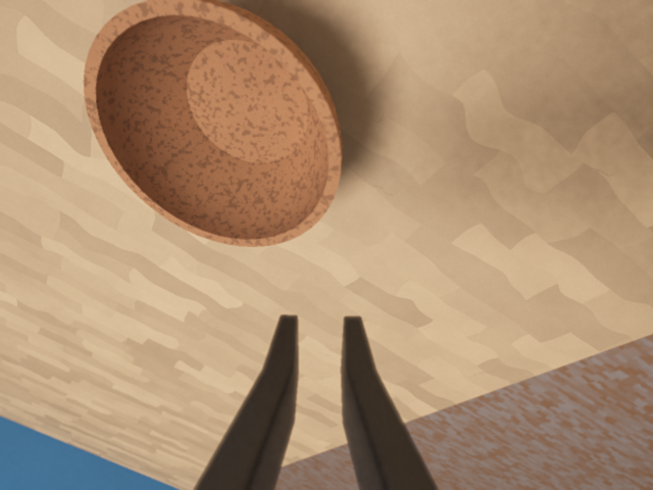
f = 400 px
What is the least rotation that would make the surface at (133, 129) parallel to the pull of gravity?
20 deg
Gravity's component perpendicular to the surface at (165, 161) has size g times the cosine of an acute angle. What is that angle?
65 deg
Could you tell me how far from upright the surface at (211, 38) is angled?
38 deg
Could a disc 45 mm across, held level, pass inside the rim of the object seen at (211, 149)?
yes
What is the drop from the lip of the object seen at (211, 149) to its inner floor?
35 mm
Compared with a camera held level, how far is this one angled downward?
46 deg
